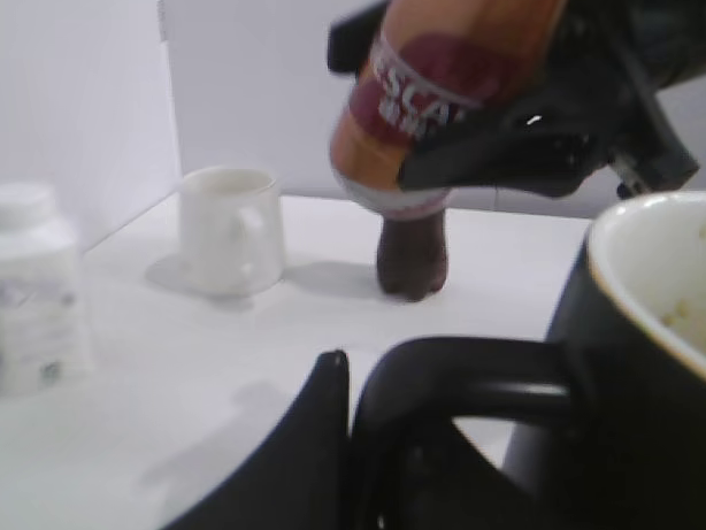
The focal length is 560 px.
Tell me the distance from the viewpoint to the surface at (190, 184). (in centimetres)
47.0 cm.
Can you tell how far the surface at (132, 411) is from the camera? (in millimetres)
346 mm.
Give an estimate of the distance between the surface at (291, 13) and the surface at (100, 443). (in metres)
0.479 m.
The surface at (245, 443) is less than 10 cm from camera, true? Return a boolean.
False
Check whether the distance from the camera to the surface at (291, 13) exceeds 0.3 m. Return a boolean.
True
